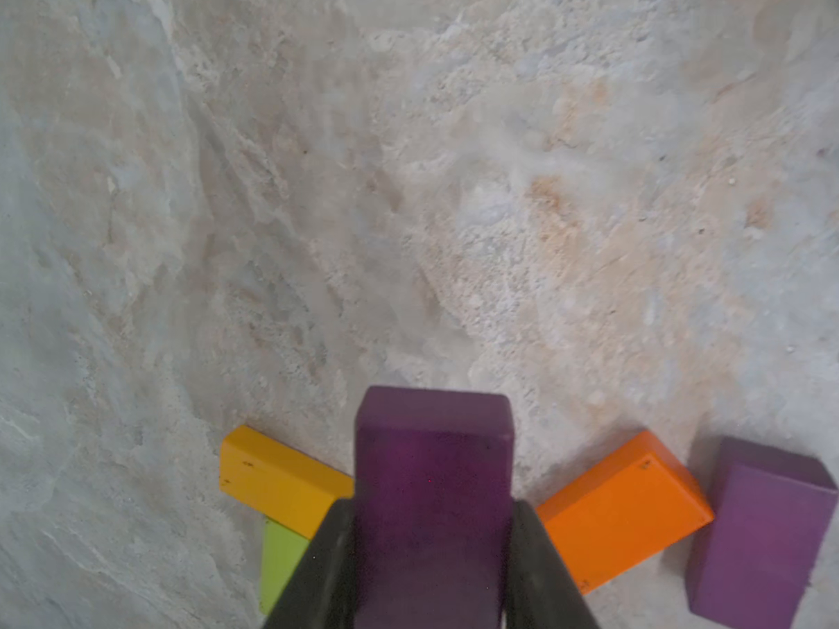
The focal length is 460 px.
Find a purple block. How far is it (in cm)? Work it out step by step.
Pixel: (430, 438)
Edges: (356, 517), (510, 519)
Size in the image = sqrt((510 - 356)^2 + (519 - 517)^2) = 154 px
Real size ≈ 2.7 cm
Distance from the camera = focal length * real size / size in the image = 460 * 2.7 / 154 = 8.1 cm
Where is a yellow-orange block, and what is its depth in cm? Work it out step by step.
Pixel: (273, 476)
Edges: (264, 514), (296, 451)
Size in the image = sqrt((296 - 264)^2 + (514 - 451)^2) = 71 px
Real size ≈ 3.2 cm
Distance from the camera = focal length * real size / size in the image = 460 * 3.2 / 71 = 20.7 cm
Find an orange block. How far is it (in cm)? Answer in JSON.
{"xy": [634, 505], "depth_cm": 15.8}
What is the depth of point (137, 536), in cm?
28.9
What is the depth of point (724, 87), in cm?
13.3
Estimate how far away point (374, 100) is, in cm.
17.1
